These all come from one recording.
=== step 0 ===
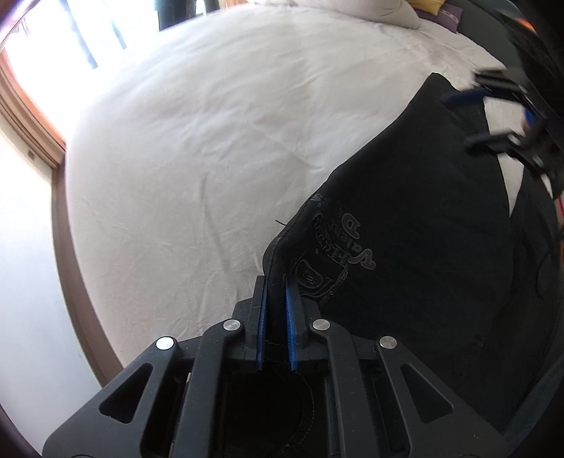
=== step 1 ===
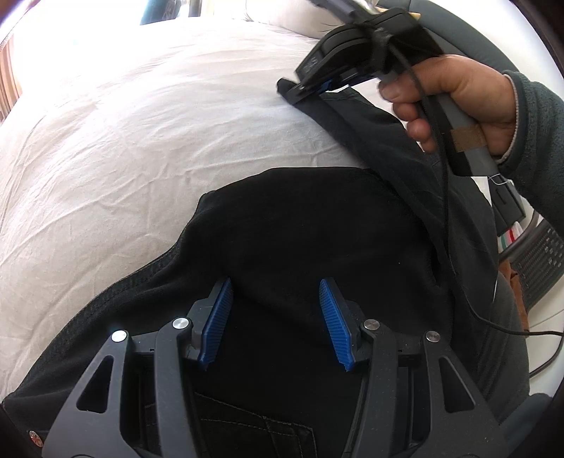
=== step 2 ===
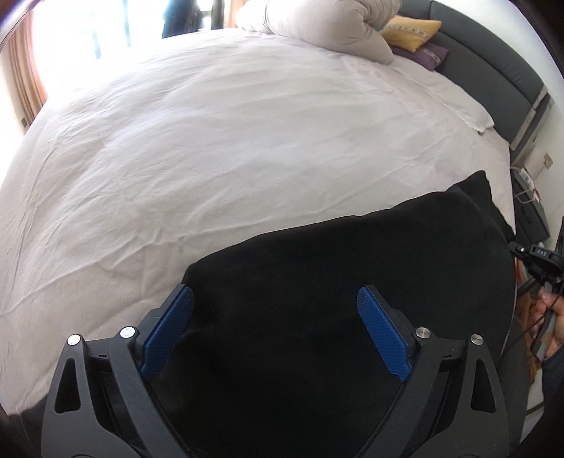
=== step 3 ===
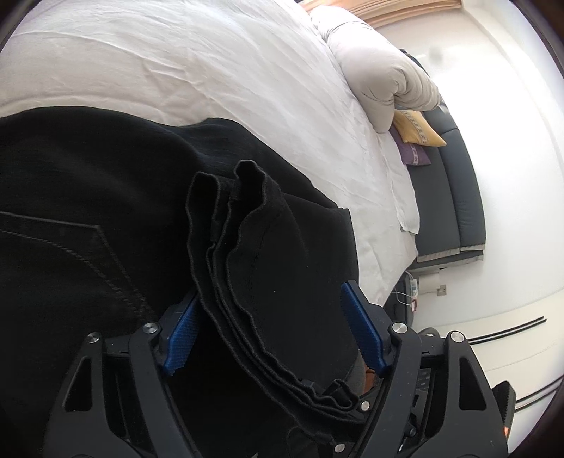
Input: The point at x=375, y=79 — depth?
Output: 30.2 inches.
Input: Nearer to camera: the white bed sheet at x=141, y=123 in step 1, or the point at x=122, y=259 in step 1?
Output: The point at x=122, y=259 in step 1.
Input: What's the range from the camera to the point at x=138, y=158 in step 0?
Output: 10.9 inches.
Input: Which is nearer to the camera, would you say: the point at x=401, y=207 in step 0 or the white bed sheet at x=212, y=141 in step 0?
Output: The point at x=401, y=207 in step 0.
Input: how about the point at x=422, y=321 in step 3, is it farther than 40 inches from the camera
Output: Yep.
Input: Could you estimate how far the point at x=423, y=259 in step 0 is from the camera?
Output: 7.5 inches.
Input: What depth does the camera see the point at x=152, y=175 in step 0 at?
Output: 10.2 inches.
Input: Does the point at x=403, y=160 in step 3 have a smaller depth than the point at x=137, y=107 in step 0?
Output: Nope.
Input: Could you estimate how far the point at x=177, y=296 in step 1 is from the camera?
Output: 4.3 inches.
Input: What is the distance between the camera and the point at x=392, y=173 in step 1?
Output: 7.5 inches.
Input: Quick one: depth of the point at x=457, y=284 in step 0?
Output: 6.9 inches.
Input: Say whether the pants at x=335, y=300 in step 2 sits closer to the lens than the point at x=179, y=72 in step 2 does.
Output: Yep.
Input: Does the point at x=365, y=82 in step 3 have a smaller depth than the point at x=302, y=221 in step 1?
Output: Nope.
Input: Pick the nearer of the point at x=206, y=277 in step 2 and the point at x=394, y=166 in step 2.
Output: The point at x=206, y=277 in step 2.
